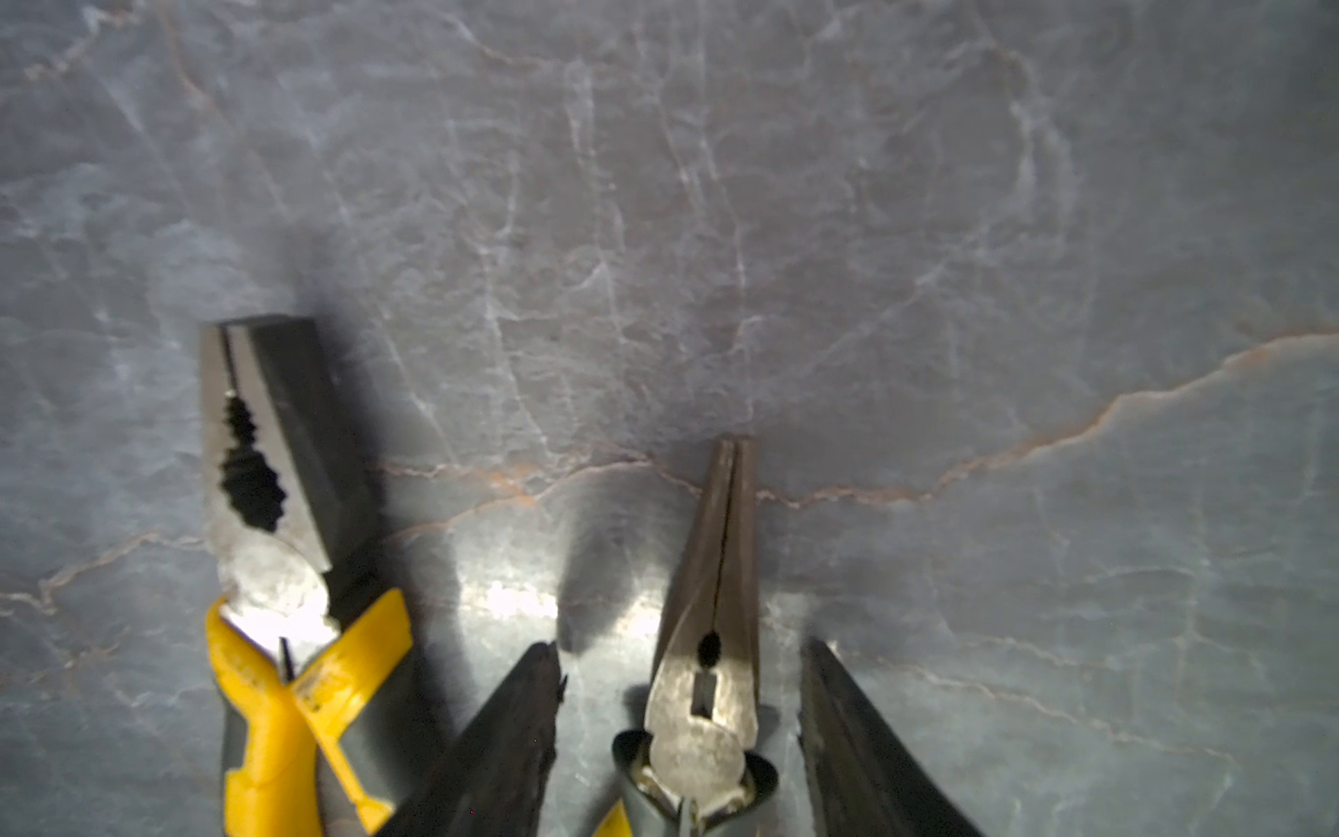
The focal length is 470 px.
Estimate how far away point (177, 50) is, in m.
0.08
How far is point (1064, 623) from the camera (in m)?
0.09
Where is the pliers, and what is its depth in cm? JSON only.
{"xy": [309, 640], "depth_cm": 8.9}
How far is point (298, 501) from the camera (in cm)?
8.1
